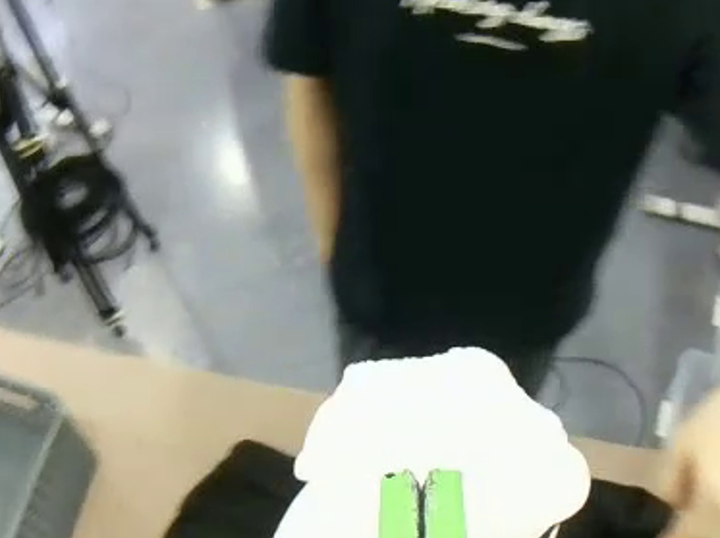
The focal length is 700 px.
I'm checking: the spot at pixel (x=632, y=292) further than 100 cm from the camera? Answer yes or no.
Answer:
yes
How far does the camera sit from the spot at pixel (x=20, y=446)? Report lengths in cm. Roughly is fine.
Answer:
Close to 78 cm.
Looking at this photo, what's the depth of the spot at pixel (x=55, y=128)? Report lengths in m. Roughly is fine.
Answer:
About 2.41 m.
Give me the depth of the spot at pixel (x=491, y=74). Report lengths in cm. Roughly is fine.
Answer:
58 cm or so.
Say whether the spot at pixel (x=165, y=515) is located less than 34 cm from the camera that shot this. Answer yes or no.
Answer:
no
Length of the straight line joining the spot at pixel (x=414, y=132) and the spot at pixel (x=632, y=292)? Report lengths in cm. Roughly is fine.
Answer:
They're about 143 cm apart.
